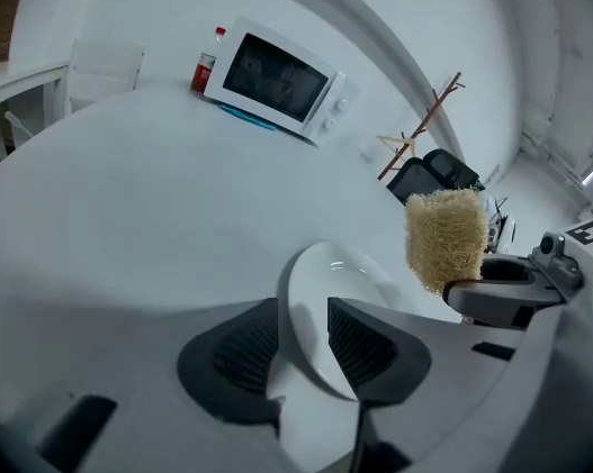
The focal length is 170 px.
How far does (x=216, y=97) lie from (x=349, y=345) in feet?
1.814

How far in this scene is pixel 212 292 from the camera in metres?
0.099

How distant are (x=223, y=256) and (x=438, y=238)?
15.8cm

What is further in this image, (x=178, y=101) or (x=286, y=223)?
(x=178, y=101)

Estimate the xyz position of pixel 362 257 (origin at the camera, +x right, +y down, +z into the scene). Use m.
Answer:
(0.075, 0.025, 0.185)

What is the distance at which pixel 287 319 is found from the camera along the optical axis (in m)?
0.125

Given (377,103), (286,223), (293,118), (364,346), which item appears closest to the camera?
(364,346)

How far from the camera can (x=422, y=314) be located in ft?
0.614

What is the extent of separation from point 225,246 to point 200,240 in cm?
1.9

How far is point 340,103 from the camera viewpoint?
16.56 inches

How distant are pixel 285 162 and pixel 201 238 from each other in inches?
9.28

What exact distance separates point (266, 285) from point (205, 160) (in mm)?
171

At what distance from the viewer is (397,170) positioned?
1.092 m

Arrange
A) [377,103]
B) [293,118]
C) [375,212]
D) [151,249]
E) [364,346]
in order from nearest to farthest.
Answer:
[364,346] → [151,249] → [375,212] → [293,118] → [377,103]

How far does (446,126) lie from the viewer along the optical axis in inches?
38.45

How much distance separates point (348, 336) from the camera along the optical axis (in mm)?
84

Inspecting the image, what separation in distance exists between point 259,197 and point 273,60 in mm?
424

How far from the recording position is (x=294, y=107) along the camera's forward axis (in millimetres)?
416

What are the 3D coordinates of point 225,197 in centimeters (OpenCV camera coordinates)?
(-7.1, -3.8, 16.1)

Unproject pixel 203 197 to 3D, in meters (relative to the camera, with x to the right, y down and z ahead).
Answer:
(-0.088, -0.035, 0.146)

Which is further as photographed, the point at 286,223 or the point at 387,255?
the point at 387,255

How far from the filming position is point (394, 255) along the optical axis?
26.2 cm
